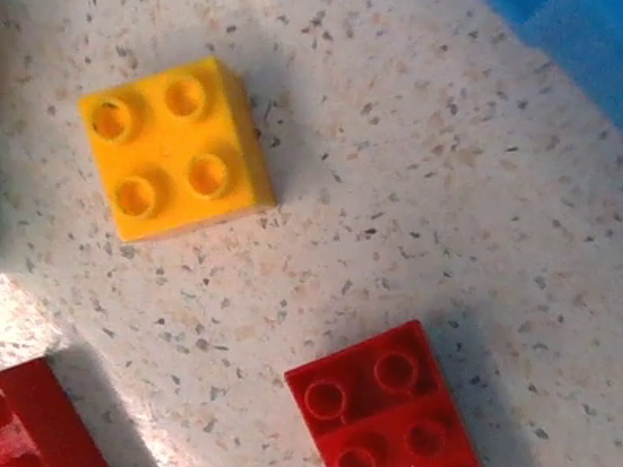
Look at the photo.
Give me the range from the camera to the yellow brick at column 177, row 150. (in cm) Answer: ~12.8 cm
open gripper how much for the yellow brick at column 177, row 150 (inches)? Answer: ~1.3 in
